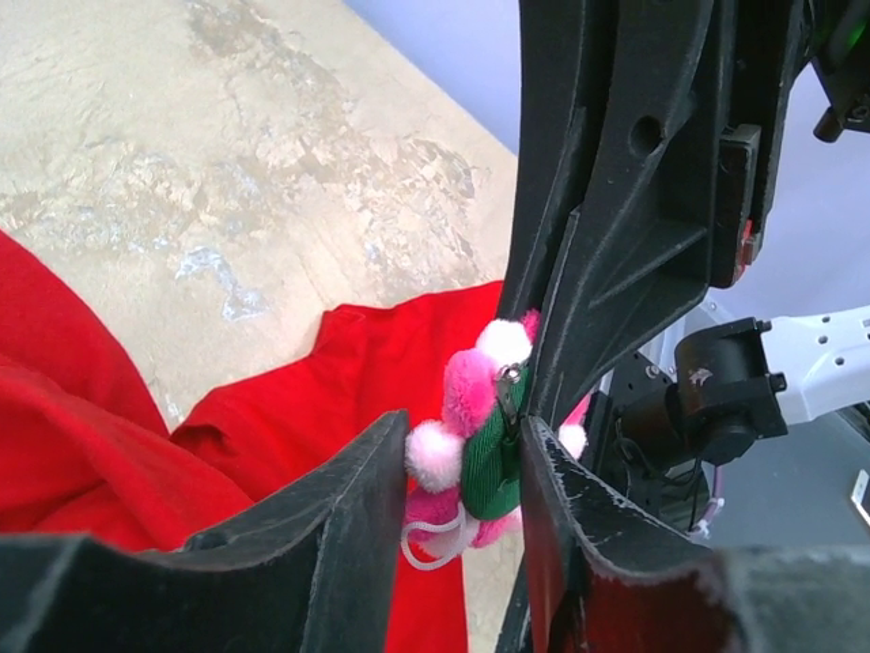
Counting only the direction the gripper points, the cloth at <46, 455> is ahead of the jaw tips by 4.2 cm.
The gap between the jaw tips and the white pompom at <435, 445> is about 1.3 cm.
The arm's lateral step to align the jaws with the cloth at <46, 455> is 18.0 cm left.
